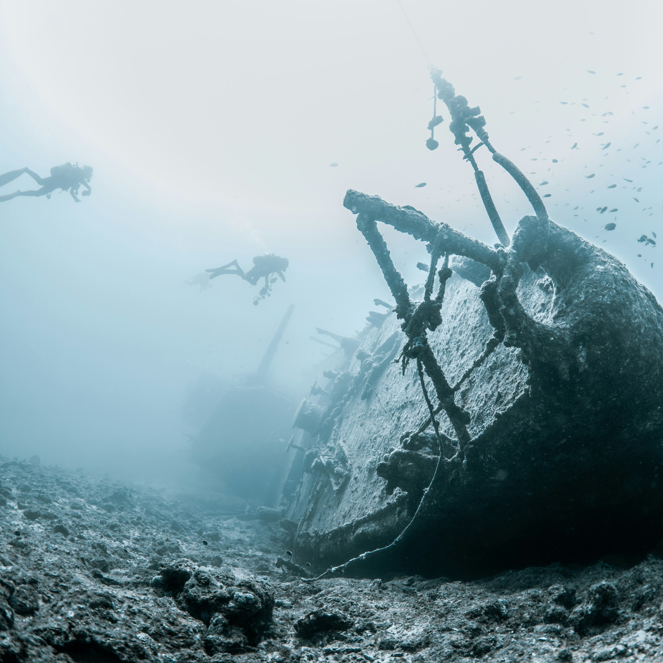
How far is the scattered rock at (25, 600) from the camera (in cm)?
214.1
